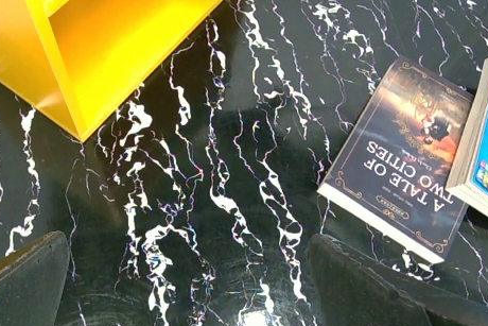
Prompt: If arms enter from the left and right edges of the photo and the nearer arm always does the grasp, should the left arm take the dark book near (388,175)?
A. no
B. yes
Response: A. no

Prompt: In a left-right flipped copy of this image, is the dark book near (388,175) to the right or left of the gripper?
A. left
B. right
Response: A. left

